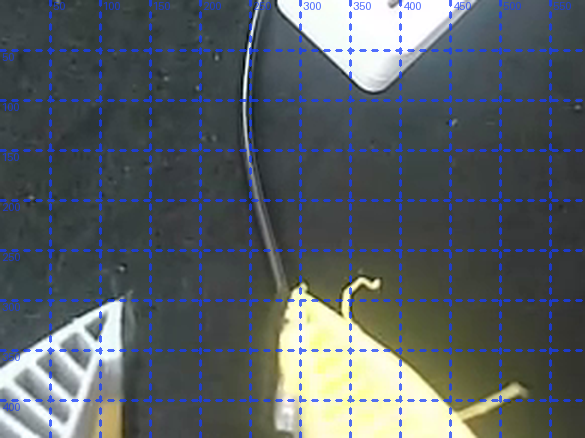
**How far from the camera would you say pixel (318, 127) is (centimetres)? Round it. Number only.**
18

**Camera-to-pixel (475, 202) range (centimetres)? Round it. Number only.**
18

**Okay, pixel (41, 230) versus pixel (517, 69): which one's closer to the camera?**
pixel (41, 230)

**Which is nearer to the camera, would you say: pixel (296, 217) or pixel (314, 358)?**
pixel (314, 358)

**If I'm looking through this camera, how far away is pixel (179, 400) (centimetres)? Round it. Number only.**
16

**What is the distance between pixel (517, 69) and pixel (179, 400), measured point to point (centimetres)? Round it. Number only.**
10

